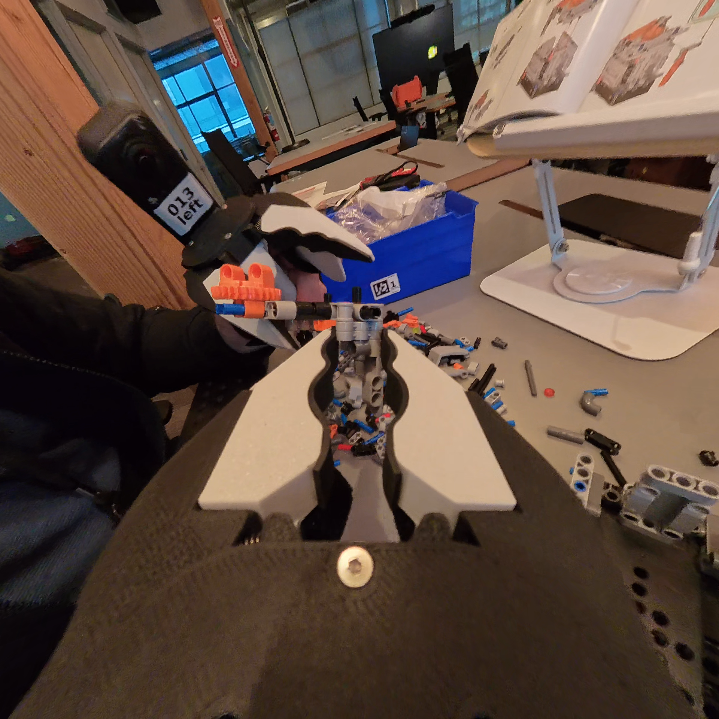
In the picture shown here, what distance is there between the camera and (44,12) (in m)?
2.717

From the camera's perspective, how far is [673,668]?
131 millimetres

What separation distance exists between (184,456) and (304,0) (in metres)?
7.773

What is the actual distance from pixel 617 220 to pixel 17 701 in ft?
2.525

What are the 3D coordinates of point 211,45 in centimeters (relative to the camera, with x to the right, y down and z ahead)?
(-231.3, -489.9, 471.2)

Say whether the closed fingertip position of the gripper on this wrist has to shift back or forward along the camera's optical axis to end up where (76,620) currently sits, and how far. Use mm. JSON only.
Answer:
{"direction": "back", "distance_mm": 106}

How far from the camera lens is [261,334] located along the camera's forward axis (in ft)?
0.583

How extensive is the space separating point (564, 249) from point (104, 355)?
1.907 ft

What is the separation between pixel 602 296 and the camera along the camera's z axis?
332 millimetres

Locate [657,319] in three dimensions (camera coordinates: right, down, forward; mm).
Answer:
(290, -39, 294)

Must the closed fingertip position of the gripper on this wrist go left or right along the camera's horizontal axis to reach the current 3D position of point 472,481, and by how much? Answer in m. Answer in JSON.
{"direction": "right", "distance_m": 0.025}

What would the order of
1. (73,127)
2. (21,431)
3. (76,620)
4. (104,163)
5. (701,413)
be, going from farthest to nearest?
(73,127), (21,431), (701,413), (104,163), (76,620)

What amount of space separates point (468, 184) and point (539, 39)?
0.509 metres

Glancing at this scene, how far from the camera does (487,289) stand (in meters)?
0.411

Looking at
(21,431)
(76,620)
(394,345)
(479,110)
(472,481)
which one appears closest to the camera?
(76,620)

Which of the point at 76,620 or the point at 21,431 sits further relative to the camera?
the point at 21,431

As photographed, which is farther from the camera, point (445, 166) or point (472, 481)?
point (445, 166)

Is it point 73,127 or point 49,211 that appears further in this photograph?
point 49,211

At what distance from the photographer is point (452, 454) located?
0.073 metres

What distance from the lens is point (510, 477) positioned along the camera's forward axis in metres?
0.069

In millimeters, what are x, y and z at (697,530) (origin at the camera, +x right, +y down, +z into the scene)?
(175, 88, 156)

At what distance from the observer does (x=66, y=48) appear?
9.494 ft

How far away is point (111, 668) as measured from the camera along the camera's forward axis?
0.039m

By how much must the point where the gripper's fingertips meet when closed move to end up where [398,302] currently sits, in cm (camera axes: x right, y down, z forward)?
(5.9, -7.2, 30.8)

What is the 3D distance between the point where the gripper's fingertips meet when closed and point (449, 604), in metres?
0.120

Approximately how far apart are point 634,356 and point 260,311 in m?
0.323

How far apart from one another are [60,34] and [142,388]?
4662 mm
